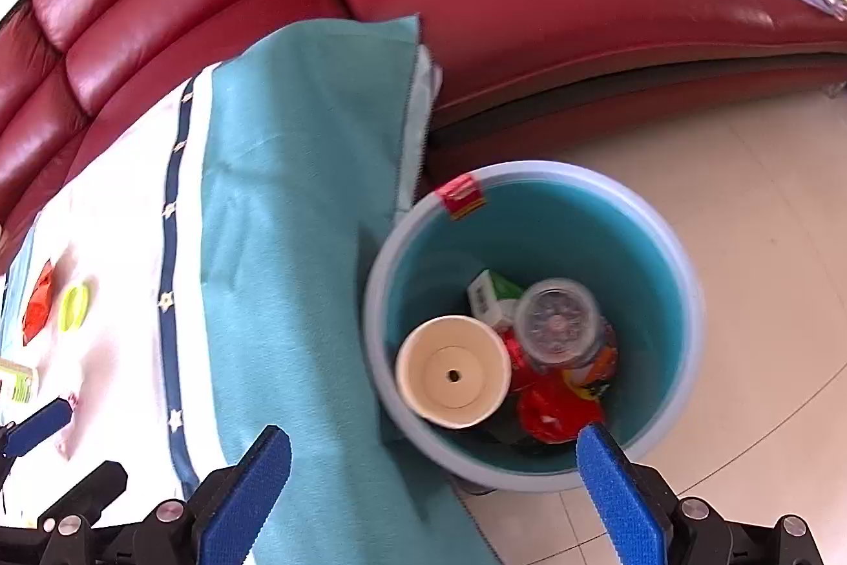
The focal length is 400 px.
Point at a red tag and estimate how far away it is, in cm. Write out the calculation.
Location: (461, 198)
Opposite edges: (444, 205), (479, 185)
Size in the image = sqrt((479 - 444)^2 + (205 - 185)^2) = 40 px
Actual size: about 3.0 cm
Depth = focal length * actual size / size in the image = 400 * 3.0 / 40 = 30.0 cm
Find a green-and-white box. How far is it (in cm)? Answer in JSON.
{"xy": [492, 295], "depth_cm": 37.3}
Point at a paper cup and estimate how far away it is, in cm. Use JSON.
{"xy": [453, 372], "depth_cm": 26.3}
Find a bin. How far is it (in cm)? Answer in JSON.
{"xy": [686, 320], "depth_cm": 22.6}
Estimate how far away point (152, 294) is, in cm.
25.0
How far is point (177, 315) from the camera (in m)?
0.237
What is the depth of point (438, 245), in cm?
31.8
